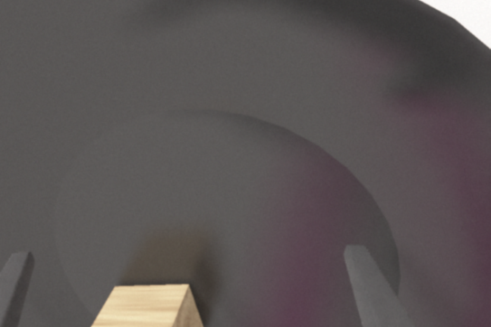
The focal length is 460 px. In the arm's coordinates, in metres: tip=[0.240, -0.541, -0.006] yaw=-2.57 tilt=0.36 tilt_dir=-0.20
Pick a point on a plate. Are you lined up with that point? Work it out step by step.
Plate: pixel (212, 160)
Where the gripper would land: (226, 165)
Offset right in the picture ≈ -0.005 m
Offset up in the picture ≈ 0.002 m
Picture right, in the arm's axes = (cos(yaw), sin(yaw)) = (cos(-2.57), sin(-2.57)) = (-0.841, -0.541)
Picture up, in the arm's axes = (-sin(yaw), cos(yaw)) = (0.541, -0.841)
Move = offset right * picture right + offset up * picture up = -0.005 * (-0.841, -0.541) + 0.002 * (0.541, -0.841) = (0.005, 0.001) m
Goal = tip + move = (0.240, -0.541) + (0.005, 0.001) = (0.245, -0.540) m
Distance to move = sqrt(0.005^2 + 0.001^2) = 0.005 m
Lined up (within 0.02 m)? 0.005 < 0.02, so yes
